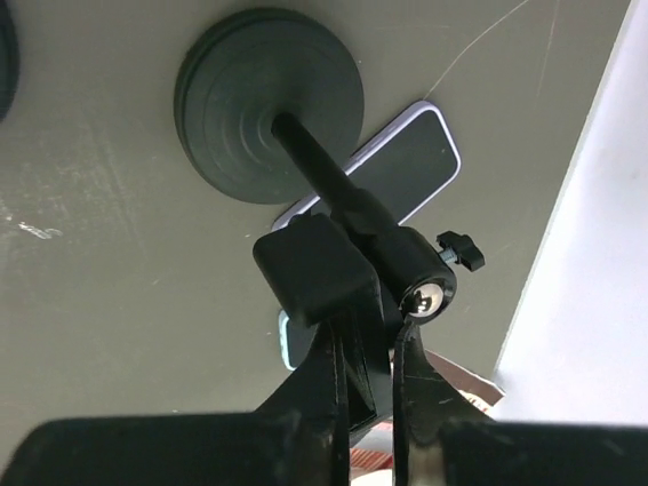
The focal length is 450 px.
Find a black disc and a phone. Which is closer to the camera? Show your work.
Black disc: at (265, 63), depth ≈ 23.5 cm
Phone: at (409, 160), depth ≈ 33.2 cm
Depths: 23.5 < 33.2
Closer to the camera: black disc
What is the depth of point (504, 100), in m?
0.36
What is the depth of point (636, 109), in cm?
41.1
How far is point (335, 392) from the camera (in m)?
0.09
